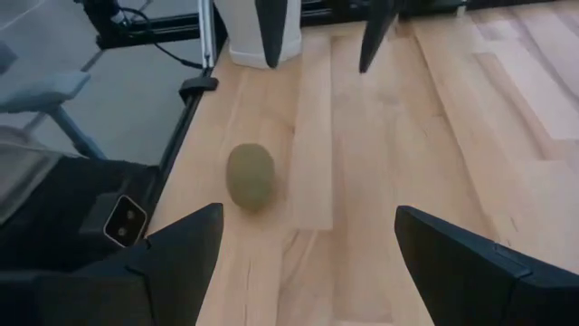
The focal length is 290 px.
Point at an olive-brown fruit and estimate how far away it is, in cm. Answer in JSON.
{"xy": [250, 175], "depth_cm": 28.2}
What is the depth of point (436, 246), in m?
0.081
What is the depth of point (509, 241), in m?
0.248
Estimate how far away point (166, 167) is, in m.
0.367
